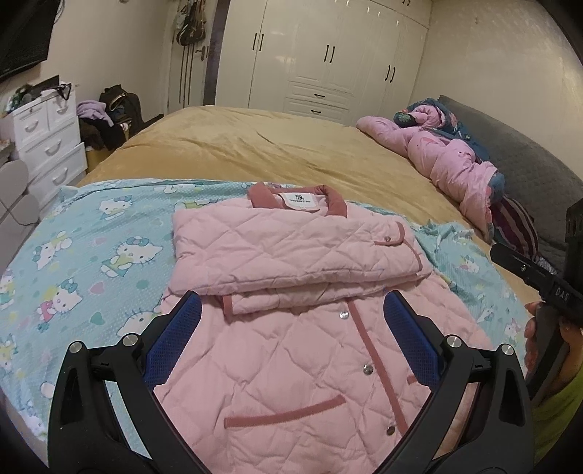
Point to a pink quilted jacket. x=291, y=347
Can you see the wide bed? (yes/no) yes
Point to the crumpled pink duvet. x=451, y=164
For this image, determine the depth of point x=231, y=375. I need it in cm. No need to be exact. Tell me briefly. Somewhere near 22 cm.
